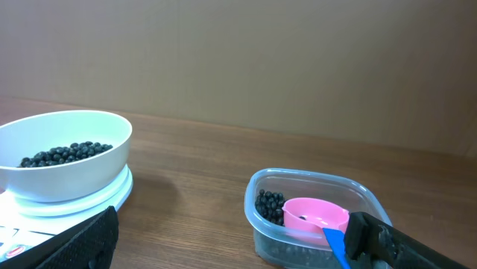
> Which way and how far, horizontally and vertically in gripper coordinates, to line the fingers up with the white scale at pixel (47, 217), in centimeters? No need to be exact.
left by 23 centimeters, down by 14 centimeters
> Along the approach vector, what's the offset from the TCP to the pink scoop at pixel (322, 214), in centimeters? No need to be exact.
about 17 centimeters
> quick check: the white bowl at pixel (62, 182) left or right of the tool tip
left
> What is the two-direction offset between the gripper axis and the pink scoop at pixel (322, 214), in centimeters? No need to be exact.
right by 11 centimeters, down by 15 centimeters
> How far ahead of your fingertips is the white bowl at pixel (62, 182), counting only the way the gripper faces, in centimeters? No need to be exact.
about 14 centimeters
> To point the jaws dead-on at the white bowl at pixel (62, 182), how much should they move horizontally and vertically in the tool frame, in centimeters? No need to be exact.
left by 19 centimeters, down by 9 centimeters
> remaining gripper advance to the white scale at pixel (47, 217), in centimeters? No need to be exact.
about 14 centimeters
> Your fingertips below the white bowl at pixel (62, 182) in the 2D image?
yes
